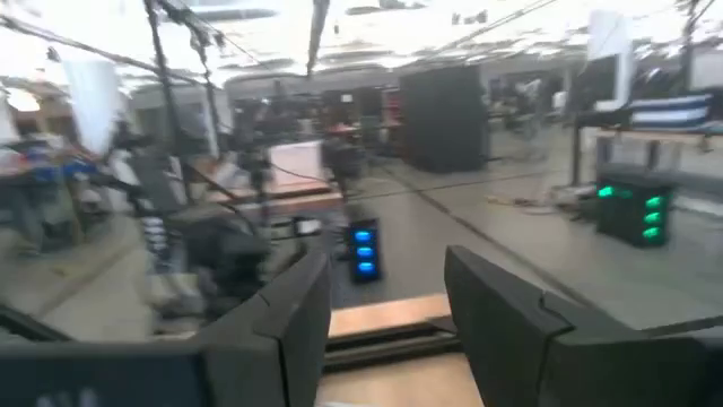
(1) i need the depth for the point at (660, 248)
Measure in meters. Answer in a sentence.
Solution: From the viewpoint of this photo, the point at (660, 248) is 2.44 meters away.
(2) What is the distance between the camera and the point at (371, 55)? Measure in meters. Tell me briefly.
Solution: The depth of the point at (371, 55) is 3.87 meters.
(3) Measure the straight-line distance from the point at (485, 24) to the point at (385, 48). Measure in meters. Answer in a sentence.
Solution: The straight-line distance between the point at (485, 24) and the point at (385, 48) is 1.09 meters.
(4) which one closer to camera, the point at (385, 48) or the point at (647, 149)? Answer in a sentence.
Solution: Of the point at (385, 48) and the point at (647, 149), the camera is closer to the point at (647, 149).
